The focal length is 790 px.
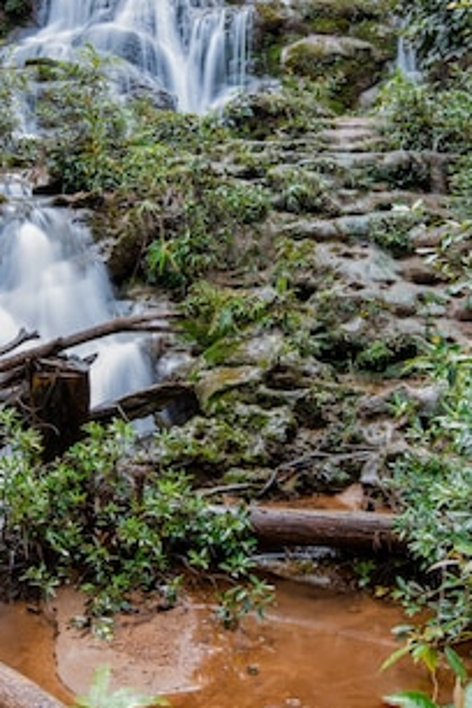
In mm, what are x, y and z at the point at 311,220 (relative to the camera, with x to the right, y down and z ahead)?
(708, -1268, 7457)

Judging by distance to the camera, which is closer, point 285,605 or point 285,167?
point 285,605

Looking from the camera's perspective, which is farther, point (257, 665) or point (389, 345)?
point (389, 345)

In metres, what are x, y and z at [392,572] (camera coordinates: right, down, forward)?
(0.73, 1.02, 4.08)

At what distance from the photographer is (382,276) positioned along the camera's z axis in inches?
263

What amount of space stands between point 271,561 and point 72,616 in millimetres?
1025

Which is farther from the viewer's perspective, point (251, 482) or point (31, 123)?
point (31, 123)

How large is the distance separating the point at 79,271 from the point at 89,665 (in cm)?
434

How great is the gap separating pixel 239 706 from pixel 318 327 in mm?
3325

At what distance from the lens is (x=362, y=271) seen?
22.0 ft

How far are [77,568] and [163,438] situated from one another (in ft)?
2.91

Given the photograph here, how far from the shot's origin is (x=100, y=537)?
4061mm

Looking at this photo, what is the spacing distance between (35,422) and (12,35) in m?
11.7

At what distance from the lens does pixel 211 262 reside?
7043 mm

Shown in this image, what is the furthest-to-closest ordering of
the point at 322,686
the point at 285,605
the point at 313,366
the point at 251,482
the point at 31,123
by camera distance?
the point at 31,123 → the point at 313,366 → the point at 251,482 → the point at 285,605 → the point at 322,686

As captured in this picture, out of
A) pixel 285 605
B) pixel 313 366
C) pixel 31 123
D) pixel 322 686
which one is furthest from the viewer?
pixel 31 123

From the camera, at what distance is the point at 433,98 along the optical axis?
903 centimetres

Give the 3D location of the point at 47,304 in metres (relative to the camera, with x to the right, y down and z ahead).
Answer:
(-1.67, -0.44, 6.88)

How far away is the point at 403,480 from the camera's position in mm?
4071

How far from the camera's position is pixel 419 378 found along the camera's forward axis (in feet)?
18.5

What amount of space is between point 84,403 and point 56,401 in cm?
16

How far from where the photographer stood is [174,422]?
5.70 m

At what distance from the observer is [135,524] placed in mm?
3903
